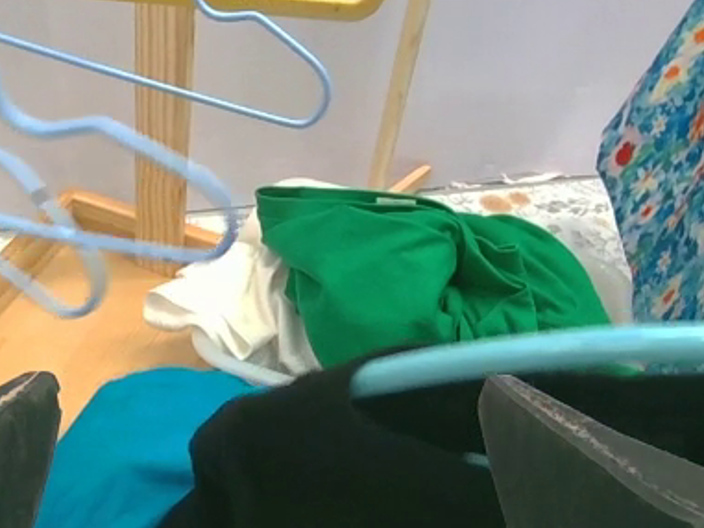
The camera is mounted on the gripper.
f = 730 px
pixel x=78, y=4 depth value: 65 centimeters.
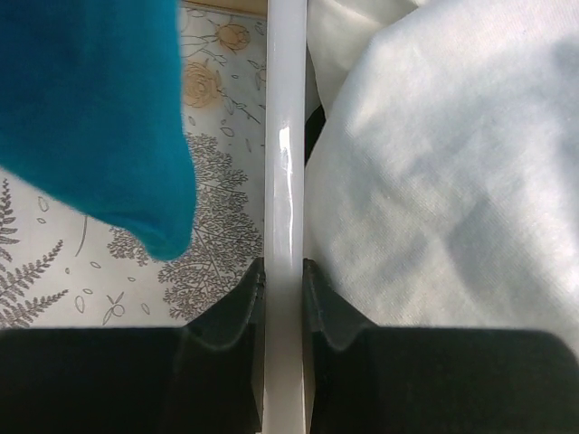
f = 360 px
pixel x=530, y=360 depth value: 3 centimeters.
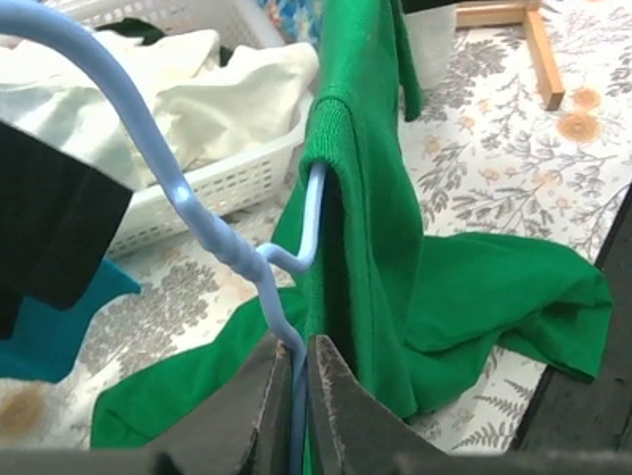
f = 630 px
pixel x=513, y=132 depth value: 61 centimeters.
